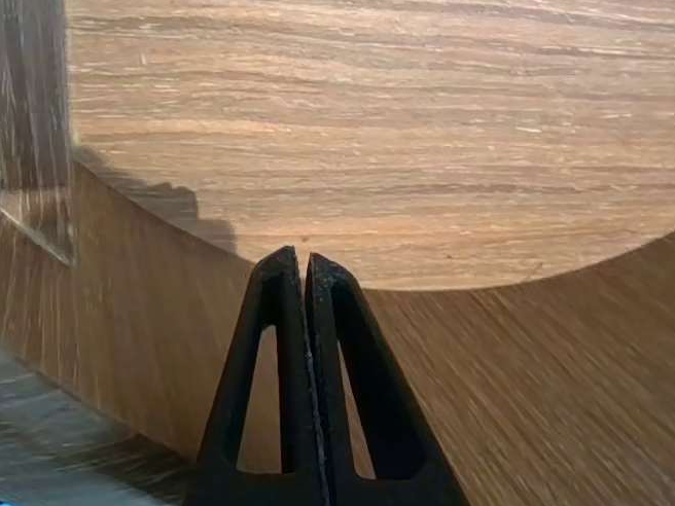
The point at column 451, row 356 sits 0.183 metres from the camera.
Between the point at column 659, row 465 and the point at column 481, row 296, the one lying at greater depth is the point at column 481, row 296.
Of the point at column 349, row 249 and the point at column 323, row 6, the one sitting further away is the point at column 349, row 249.
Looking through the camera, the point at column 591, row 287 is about 0.223 metres away.
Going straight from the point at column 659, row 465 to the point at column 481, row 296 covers 0.074 metres.
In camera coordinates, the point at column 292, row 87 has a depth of 0.178 metres.
